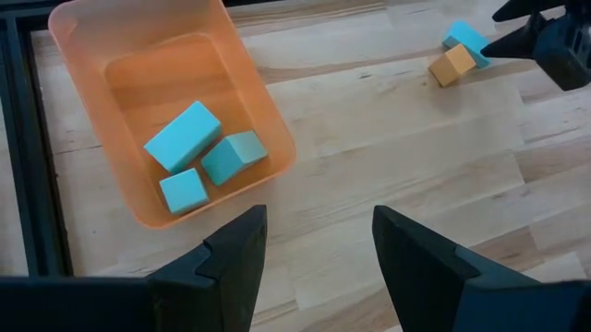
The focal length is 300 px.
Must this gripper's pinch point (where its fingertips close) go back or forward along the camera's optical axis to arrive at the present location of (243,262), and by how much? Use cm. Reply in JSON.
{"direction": "back", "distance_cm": 3.8}

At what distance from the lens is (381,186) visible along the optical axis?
31.5cm

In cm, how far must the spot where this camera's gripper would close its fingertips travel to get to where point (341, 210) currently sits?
19.7

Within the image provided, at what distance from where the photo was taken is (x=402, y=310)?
85 millimetres

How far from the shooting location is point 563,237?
346 mm

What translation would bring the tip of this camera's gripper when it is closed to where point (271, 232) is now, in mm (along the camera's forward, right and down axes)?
(175, -34, 42)

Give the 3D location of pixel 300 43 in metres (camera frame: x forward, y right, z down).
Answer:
(0.329, 0.003, -0.138)

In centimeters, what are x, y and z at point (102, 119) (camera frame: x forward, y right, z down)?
(25.1, -16.5, -4.2)

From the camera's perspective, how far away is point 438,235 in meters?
0.08

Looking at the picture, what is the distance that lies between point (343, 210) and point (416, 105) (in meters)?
0.15

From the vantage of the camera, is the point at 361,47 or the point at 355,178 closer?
the point at 355,178

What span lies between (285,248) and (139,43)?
9.58 inches

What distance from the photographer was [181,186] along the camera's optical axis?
24.7cm

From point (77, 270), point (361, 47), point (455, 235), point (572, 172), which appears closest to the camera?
point (77, 270)

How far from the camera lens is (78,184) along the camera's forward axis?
261 mm

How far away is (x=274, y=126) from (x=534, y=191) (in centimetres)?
32.0

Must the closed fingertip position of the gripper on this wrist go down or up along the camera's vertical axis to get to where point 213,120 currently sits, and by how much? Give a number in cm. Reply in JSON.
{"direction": "up", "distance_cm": 6.2}

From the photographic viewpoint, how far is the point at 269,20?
0.33m

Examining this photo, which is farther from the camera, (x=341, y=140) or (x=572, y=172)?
(x=572, y=172)

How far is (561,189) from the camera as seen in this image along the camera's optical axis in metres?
0.36

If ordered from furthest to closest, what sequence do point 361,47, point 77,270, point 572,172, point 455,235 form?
point 572,172 > point 361,47 > point 455,235 > point 77,270

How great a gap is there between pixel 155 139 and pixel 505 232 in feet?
1.23

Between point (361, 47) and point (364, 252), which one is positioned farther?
point (361, 47)

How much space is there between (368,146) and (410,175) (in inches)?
2.20

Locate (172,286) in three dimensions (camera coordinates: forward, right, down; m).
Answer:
(0.038, -0.016, 0.015)

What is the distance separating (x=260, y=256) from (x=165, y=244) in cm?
20.7

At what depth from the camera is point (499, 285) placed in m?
0.06
